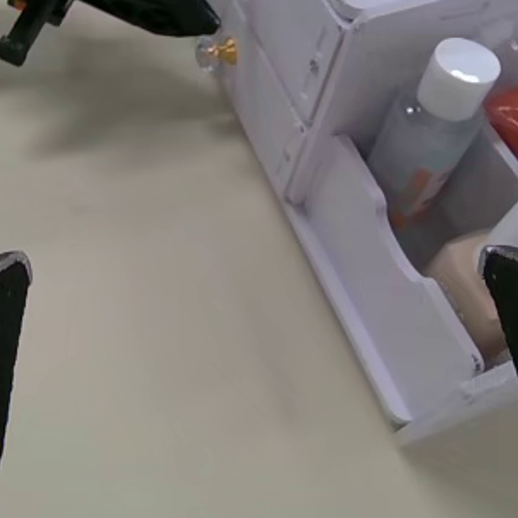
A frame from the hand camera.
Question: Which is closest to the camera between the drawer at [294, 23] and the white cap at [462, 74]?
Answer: white cap

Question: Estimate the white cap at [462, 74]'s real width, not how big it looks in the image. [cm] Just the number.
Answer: 2.1

